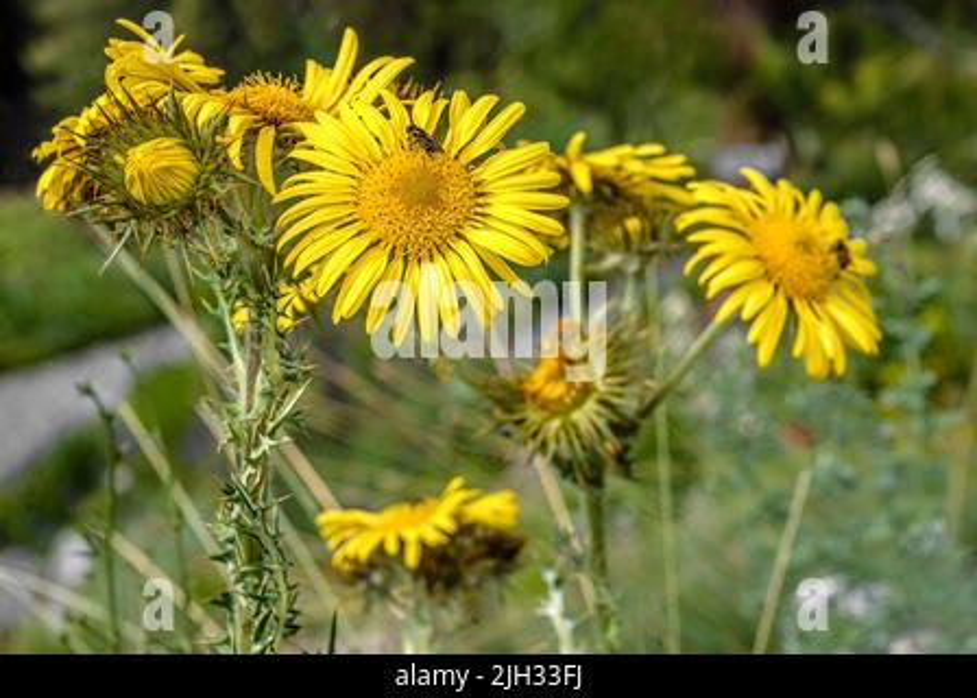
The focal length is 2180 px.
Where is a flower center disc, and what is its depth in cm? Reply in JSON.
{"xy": [417, 201], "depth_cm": 48.3}
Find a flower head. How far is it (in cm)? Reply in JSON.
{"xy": [417, 208], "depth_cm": 48.3}
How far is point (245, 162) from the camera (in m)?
0.49
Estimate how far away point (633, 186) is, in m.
0.60
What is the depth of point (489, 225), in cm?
48.5
